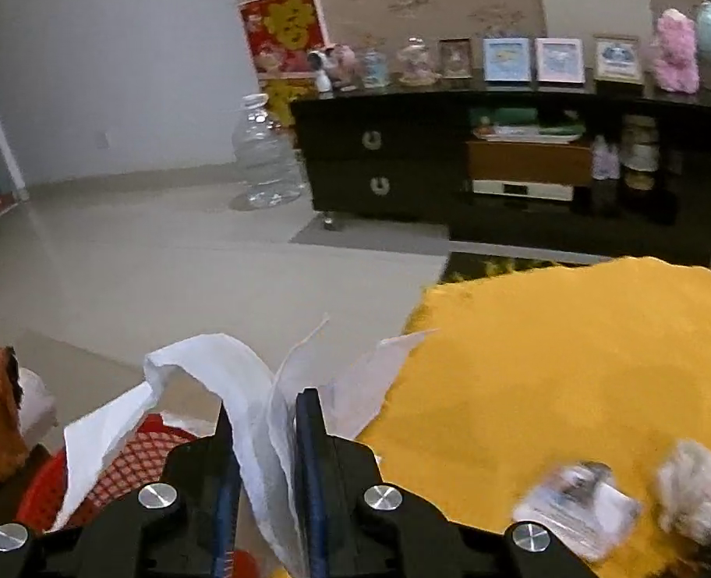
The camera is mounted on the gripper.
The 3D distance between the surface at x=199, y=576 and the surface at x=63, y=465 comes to 0.404 meters.
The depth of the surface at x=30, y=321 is 1.414 meters.
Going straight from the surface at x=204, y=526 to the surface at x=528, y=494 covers 0.272 meters.
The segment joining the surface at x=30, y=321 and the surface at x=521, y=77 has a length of 1.735 meters.
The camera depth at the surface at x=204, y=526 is 0.071 meters.
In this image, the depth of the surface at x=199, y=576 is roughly 0.061 meters.
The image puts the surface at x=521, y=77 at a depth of 1.104 meters.
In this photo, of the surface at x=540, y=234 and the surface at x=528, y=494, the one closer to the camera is the surface at x=528, y=494.
